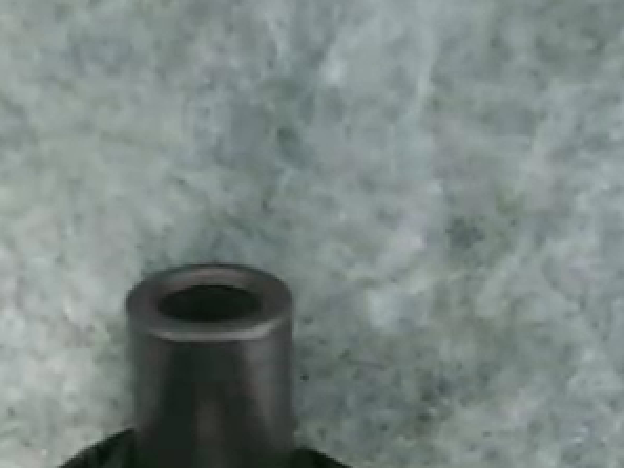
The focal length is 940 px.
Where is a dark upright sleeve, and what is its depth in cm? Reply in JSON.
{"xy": [209, 410], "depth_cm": 10.4}
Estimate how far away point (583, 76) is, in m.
0.112
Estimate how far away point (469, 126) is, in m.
0.113
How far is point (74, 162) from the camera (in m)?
0.114
